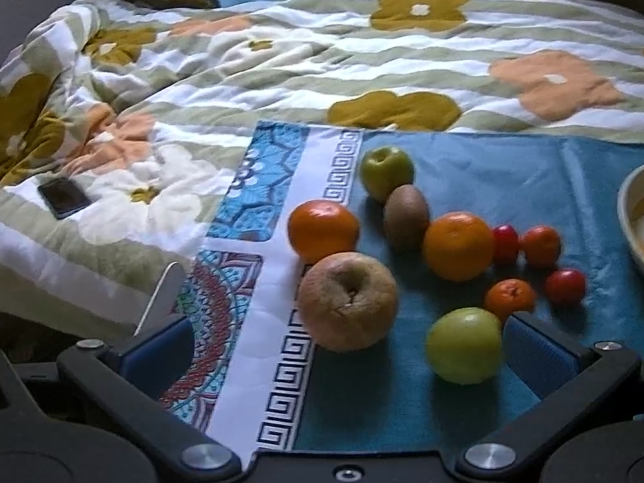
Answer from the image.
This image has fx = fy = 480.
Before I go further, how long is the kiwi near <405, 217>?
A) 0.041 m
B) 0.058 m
B) 0.058 m

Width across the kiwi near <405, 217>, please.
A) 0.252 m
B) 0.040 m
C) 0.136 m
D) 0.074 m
B) 0.040 m

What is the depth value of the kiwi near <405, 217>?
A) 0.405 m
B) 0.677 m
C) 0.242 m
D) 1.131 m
A) 0.405 m

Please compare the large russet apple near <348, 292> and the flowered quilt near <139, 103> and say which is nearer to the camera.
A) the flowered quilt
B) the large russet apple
B) the large russet apple

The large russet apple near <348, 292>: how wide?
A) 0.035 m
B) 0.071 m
B) 0.071 m

